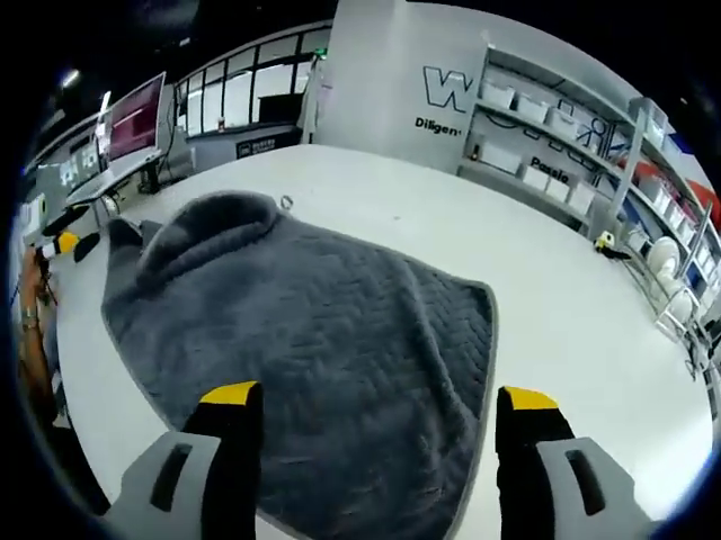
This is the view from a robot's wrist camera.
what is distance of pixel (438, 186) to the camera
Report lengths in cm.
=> 68.4
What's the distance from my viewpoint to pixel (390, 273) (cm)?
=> 29.5
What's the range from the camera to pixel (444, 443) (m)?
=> 0.146
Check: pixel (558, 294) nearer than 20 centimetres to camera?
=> Nope.
